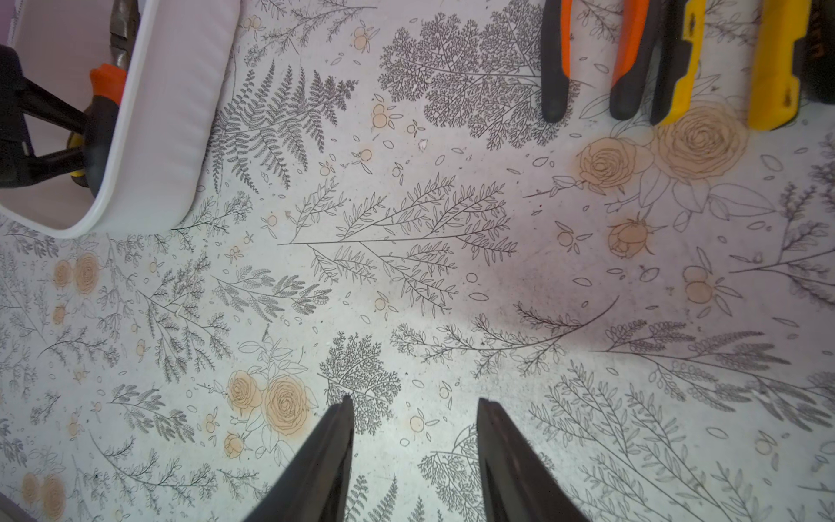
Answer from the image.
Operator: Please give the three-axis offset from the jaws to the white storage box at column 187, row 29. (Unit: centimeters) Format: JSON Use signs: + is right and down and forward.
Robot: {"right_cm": -15.8, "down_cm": -12.8, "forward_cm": 18.3}
